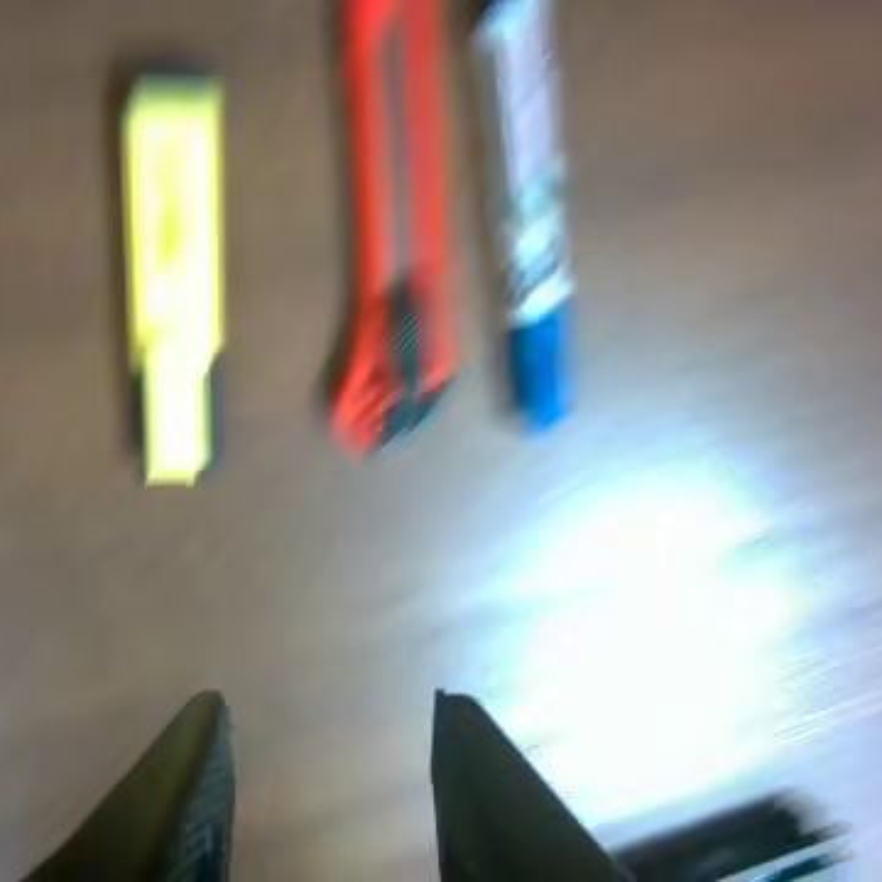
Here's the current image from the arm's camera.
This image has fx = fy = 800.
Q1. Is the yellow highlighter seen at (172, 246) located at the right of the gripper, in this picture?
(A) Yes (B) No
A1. (B)

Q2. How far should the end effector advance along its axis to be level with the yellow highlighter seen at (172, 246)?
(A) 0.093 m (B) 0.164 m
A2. (B)

